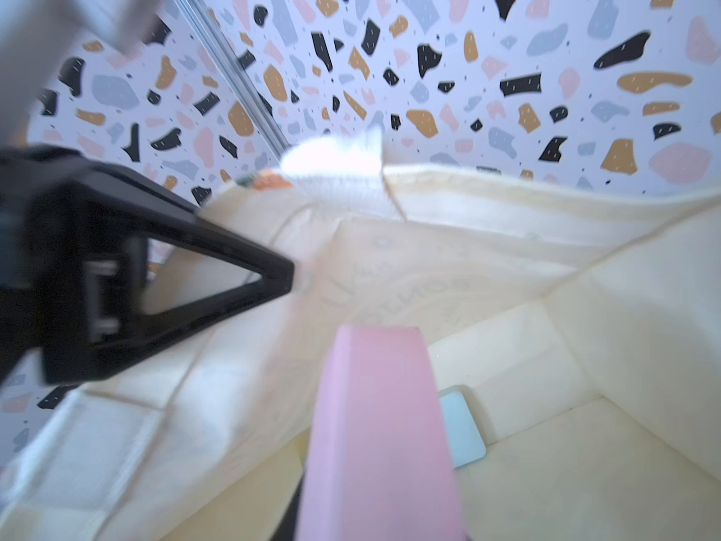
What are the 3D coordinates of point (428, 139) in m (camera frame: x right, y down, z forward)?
(0.123, -0.217, 0.537)

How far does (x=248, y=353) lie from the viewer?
0.154 m

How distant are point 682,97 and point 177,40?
0.779 meters

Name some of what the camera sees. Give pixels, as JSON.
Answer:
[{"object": "pink pencil case", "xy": [378, 445]}, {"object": "pale blue pencil case", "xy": [462, 431]}]

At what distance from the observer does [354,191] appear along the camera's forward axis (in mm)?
120

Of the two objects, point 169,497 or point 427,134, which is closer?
point 169,497

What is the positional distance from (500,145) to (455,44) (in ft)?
0.510

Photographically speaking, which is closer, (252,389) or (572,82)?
(252,389)

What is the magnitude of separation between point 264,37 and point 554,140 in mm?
525

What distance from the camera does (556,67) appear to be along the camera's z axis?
0.380 metres

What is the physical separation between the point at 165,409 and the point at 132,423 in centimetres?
1.2

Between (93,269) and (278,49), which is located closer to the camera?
(93,269)

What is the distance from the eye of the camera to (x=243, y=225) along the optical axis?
131 mm

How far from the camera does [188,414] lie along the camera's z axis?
0.484 feet

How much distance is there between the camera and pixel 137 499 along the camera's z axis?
142 millimetres

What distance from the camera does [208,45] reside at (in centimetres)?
60.0

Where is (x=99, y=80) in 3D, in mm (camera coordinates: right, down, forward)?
(-422, -287, 501)

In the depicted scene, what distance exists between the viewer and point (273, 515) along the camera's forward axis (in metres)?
0.221
